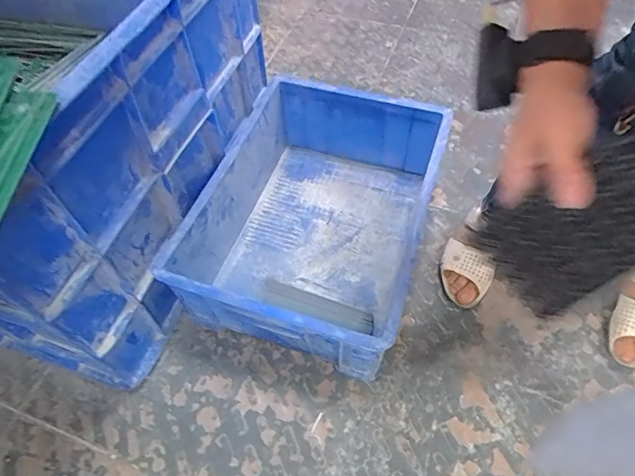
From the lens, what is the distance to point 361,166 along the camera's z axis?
0.952 meters

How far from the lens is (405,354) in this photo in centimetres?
71.3

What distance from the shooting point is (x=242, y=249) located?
0.833m

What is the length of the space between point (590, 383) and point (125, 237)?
72.9 cm

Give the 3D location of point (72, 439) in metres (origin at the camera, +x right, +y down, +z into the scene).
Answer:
(-0.374, 0.308, 0.662)

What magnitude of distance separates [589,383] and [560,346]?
0.066m

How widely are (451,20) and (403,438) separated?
1.167 meters

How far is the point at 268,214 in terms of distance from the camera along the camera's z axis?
88.4 cm

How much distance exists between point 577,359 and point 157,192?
27.81 inches

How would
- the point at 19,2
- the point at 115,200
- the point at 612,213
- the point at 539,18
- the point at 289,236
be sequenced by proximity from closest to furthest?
the point at 612,213
the point at 539,18
the point at 115,200
the point at 289,236
the point at 19,2

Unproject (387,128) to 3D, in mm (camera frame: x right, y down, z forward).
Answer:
(139, -219, 869)

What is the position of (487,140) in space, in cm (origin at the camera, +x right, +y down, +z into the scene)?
(38.4, -21.9, 97.8)

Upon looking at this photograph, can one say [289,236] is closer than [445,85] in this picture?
Yes

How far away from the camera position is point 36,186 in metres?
0.396

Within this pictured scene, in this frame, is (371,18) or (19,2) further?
(371,18)

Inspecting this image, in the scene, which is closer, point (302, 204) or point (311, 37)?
point (302, 204)

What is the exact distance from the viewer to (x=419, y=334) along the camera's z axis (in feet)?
2.407

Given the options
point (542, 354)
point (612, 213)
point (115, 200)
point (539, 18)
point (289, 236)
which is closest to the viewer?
point (612, 213)

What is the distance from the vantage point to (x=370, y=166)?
3.128 feet

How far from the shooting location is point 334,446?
0.642 metres

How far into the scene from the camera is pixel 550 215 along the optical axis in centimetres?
32.2

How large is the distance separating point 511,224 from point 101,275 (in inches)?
18.34

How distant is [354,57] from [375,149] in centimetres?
39.6
